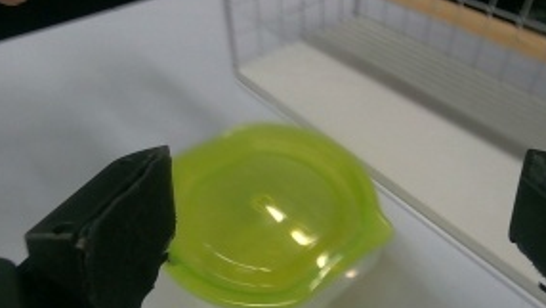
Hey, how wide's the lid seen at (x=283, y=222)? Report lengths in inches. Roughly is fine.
4 in
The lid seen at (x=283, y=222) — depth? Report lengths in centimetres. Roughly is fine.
19 cm
